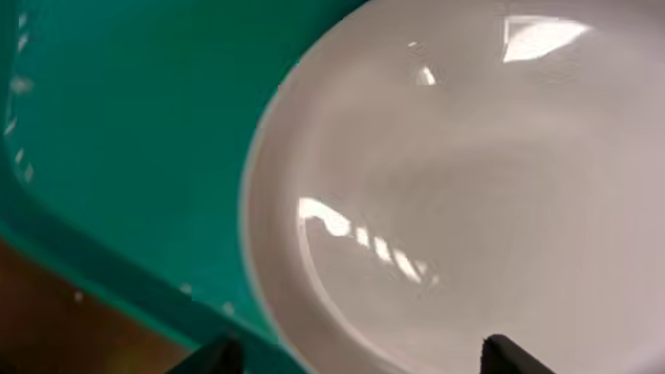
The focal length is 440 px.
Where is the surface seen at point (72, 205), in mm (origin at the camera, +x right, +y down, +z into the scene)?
(-121, 9, 210)

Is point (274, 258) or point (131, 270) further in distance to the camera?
point (131, 270)

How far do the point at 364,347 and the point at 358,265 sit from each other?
0.141 ft

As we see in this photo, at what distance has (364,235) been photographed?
175mm

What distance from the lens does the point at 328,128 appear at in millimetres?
163

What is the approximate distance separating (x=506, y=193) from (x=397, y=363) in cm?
9.4

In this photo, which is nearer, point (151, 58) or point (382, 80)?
point (382, 80)

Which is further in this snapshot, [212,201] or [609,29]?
[212,201]

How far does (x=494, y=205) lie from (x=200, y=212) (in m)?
0.122

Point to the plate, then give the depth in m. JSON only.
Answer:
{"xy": [513, 187], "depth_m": 0.155}

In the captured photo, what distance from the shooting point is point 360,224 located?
173 millimetres

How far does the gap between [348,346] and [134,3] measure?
0.164 meters

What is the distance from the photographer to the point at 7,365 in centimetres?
26.7

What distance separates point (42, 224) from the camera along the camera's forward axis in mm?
213

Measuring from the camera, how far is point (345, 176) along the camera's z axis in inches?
6.61

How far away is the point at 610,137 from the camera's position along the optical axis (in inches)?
5.57

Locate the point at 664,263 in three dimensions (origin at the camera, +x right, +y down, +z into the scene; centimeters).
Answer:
(12.1, 2.8, 15.1)

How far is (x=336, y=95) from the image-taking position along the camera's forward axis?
15.8 centimetres
